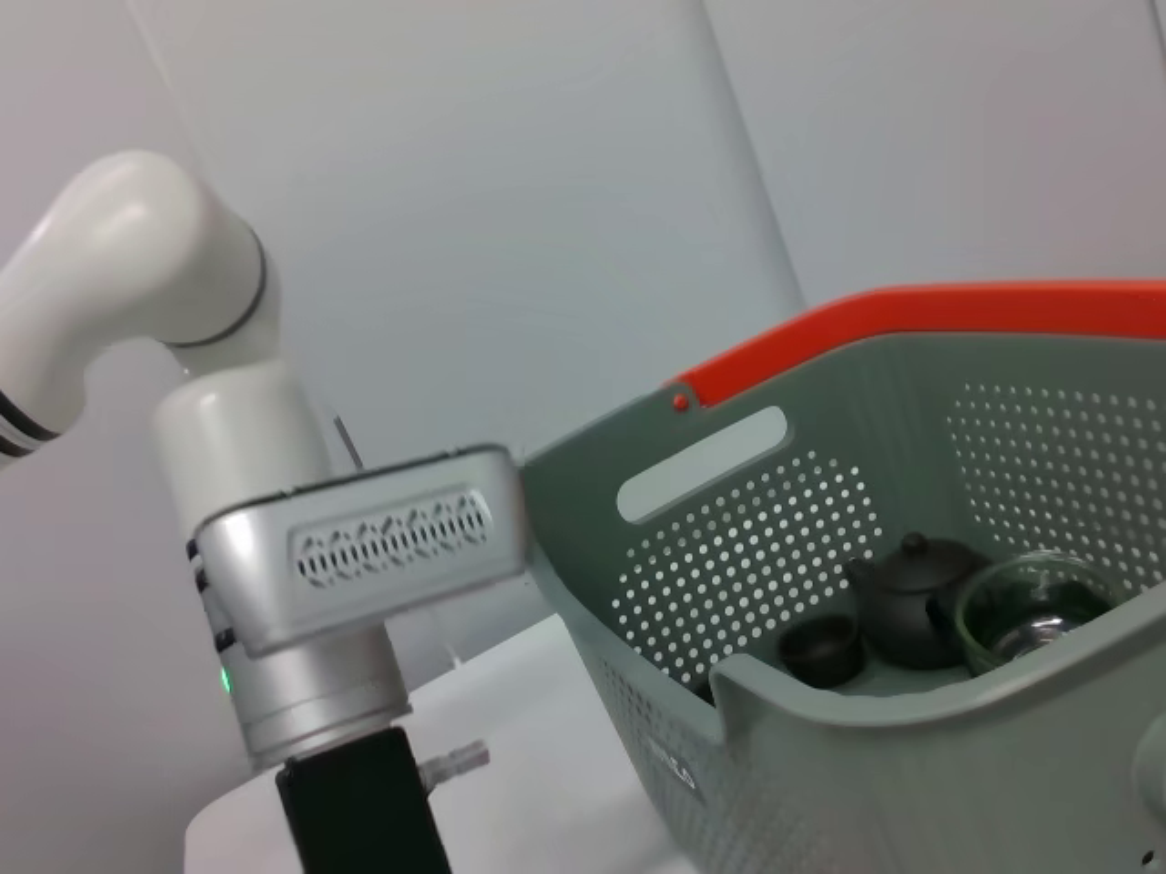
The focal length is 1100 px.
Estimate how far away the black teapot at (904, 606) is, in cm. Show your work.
Real span ≈ 6.8 cm
Edges: (890, 659), (924, 538)
Span in the image = sqrt((924 - 890)^2 + (659 - 538)^2) = 126 px
Distance from the camera = focal length * real span / span in the image = 1100 * 6.8 / 126 = 59.4 cm
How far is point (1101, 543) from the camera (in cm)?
52.3
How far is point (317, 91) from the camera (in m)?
0.752
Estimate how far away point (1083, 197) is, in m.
0.551
